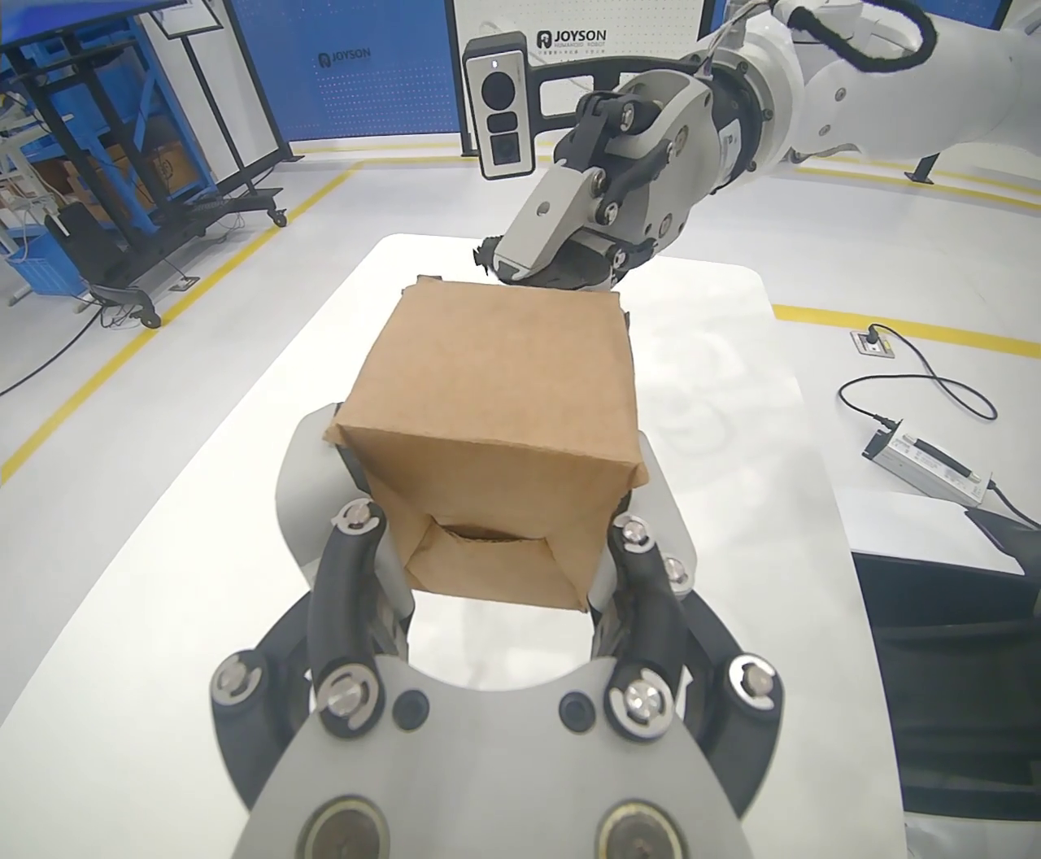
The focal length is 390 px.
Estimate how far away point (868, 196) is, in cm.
203.3
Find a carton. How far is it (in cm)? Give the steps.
Pixel: (497, 422)
Endpoints: (327, 428), (642, 456)
Size in the image = √((642 − 327)² + (456 − 428)²) = 316 px
Real size ≈ 7.9 cm
Depth = focal length × real size ÷ size in the image = 390 × 7.9 ÷ 316 = 9.8 cm
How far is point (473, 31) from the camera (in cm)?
218.1
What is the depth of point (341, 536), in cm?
8.5
